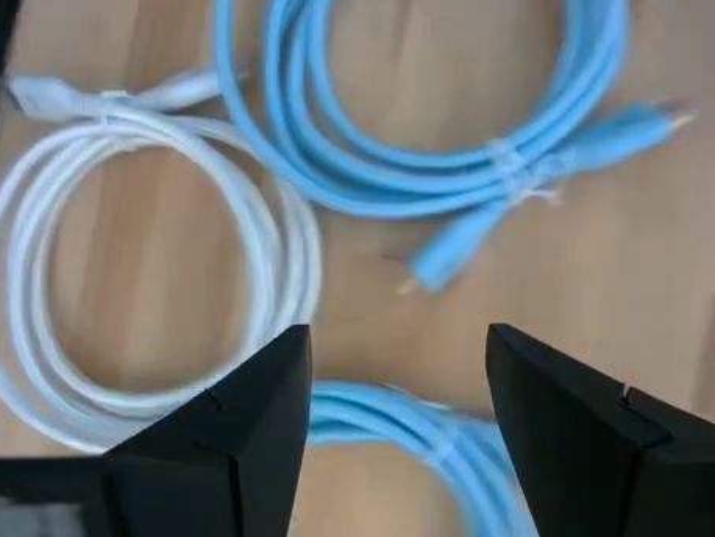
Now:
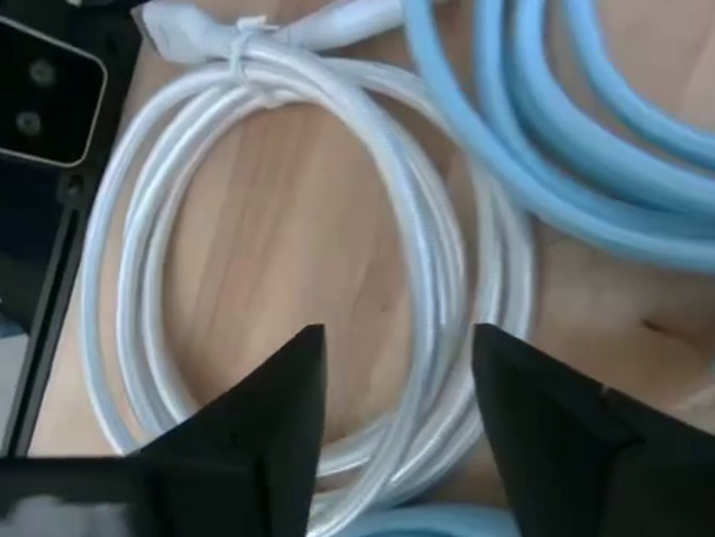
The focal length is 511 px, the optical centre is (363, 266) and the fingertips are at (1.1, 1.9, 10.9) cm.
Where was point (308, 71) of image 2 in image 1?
[159, 125]
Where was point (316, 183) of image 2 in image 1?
[170, 200]
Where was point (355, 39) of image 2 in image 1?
[190, 104]
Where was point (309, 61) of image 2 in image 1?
[160, 119]
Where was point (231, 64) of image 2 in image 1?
[101, 123]
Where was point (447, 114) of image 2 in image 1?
[256, 149]
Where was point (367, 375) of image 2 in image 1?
[223, 325]
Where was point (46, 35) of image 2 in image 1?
out of view
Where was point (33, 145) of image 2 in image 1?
out of view
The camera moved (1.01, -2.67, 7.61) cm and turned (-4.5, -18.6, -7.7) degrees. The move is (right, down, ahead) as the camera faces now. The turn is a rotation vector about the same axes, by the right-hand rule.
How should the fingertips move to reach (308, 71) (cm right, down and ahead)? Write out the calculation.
Match in image 1: (159, 125)
Lens distortion: small
With the camera's turn undone = (159, 125) rotated by (4.5, 18.6, 7.7) degrees = (354, 77)
Shift in x = 354 − 308 = 46 px
Pixels from centre = 354 − 363 = -9 px
Depth = (focal length × move right − pixels from centre × move ahead) ÷ shift = (511 × 1.01 − (-9) × 7.61) ÷ 46 = (516.11 − (-68.49)) ÷ 46 = 584.6 ÷ 46 = 12.7 cm
Right of the camera = (x − centre x) × depth ÷ focal length = (308 − 363) × 12.7 ÷ 511 = -1.4 cm
Down from the camera = (y − centre y) × depth ÷ focal length = (71 − 266) × 12.7 ÷ 511 = -4.8 cm
From the fingertips = (right, down, depth) − fingertips = (-1.4, -4.8, 12.7) − (1.1, 1.9, 10.9) = (-2.5, -6.7, 1.8) cm
Between the fingers? no
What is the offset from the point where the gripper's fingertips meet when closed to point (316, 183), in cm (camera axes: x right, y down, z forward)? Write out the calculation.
Match in image 1: (170, 200)
Lens distortion: small
With the camera's turn undone = (170, 200) rotated by (4.5, 18.6, 7.7) degrees = (355, 151)
Shift in x = 355 − 316 = 39 px
Pixels from centre = 355 − 363 = -8 px
Depth = (focal length × move right − pixels from centre × move ahead) ÷ shift = (511 × 1.01 − (-8) × 7.61) ÷ 39 = (516.11 − (-60.88)) ÷ 39 = 576.99 ÷ 39 = 14.8 cm
Right of the camera = (x − centre x) × depth ÷ focal length = (316 − 363) × 14.8 ÷ 511 = -1.4 cm
Down from the camera = (y − centre y) × depth ÷ focal length = (183 − 266) × 14.8 ÷ 511 = -2.4 cm
From the fingertips = (right, down, depth) − fingertips = (-1.4, -2.4, 14.8) − (1.1, 1.9, 10.9) = (-2.5, -4.3, 3.9) cm
Between the fingers? no
